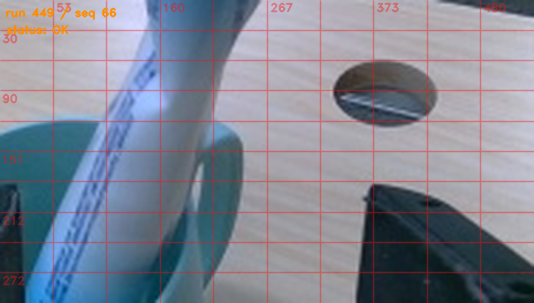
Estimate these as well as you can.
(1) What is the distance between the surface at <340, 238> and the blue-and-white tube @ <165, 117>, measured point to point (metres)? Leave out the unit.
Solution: 0.171
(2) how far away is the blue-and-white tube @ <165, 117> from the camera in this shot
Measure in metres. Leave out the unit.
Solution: 0.116
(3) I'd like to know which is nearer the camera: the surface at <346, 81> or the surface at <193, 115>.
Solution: surface at <193, 115>
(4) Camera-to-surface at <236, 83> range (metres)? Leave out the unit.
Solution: 0.345
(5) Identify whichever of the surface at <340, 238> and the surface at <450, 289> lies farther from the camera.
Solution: surface at <340, 238>
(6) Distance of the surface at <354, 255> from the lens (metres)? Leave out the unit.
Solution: 0.268
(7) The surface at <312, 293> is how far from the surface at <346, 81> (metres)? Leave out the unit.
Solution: 0.136
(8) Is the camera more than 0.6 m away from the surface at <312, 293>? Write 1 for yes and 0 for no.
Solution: 0
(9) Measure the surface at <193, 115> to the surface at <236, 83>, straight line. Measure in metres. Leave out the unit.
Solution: 0.228
